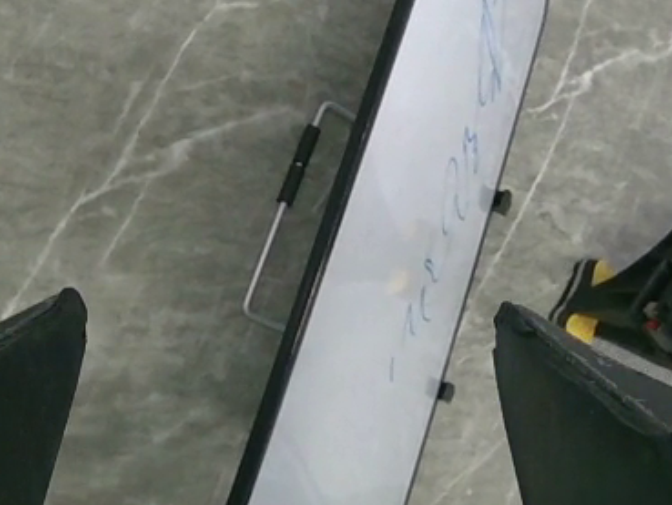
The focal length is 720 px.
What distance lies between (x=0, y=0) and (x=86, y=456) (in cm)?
25.3

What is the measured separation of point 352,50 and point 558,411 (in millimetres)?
413

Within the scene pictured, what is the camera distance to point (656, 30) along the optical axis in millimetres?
676

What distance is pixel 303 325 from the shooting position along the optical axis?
0.761 ft

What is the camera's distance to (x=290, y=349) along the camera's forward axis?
0.754 ft

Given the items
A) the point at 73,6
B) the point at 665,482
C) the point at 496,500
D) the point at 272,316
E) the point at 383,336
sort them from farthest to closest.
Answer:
the point at 496,500 > the point at 272,316 > the point at 73,6 > the point at 383,336 > the point at 665,482

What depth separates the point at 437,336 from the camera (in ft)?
1.489

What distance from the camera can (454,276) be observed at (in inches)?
18.07

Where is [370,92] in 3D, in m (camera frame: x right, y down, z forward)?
(0.012, -0.056, 0.248)

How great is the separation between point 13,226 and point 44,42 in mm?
101

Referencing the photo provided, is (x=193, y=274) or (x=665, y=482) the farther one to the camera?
(x=193, y=274)

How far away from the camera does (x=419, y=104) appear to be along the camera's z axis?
0.294m

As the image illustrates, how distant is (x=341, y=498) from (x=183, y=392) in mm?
144

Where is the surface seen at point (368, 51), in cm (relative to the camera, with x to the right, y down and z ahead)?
(2.3, -14.0, 49.5)

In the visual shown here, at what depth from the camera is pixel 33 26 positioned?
0.376 m

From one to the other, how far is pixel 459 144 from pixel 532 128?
0.229m

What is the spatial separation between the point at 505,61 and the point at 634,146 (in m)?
0.277

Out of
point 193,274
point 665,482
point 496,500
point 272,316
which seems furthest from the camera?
point 496,500

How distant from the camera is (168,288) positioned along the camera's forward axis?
42.3cm

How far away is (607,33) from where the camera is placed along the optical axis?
25.03 inches

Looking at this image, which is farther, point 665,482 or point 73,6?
point 73,6

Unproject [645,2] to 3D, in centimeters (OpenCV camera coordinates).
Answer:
(29.1, -23.4, 66.6)

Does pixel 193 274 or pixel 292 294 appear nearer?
pixel 193 274
